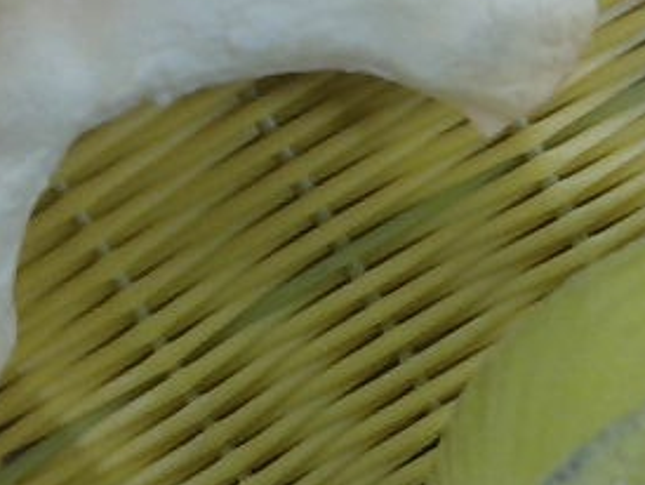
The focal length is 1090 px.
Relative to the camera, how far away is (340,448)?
0.185m

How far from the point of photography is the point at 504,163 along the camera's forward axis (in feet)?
0.581

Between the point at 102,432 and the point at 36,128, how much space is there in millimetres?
62

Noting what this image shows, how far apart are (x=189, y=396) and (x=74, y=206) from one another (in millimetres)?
36

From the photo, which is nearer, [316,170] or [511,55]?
[511,55]

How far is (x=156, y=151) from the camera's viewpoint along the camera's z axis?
0.562 ft

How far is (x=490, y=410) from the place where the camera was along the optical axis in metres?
0.142

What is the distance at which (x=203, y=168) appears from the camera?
0.173 meters

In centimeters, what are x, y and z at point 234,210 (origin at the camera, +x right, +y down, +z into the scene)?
(-1.4, -0.5, 17.5)

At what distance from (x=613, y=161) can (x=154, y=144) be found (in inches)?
2.92

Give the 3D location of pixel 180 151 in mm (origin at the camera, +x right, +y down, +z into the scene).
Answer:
(-22, -14, 172)

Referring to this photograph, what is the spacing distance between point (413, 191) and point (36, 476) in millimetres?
77

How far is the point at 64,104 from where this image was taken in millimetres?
137

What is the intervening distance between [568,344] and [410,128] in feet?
0.176

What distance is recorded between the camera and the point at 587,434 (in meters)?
0.112

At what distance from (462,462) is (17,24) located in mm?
77

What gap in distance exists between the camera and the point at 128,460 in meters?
0.182

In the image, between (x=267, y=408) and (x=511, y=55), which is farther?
(x=267, y=408)

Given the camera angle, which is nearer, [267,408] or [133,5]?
[133,5]

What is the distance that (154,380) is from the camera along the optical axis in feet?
0.593

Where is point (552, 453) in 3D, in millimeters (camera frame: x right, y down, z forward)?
(25, 23, 116)
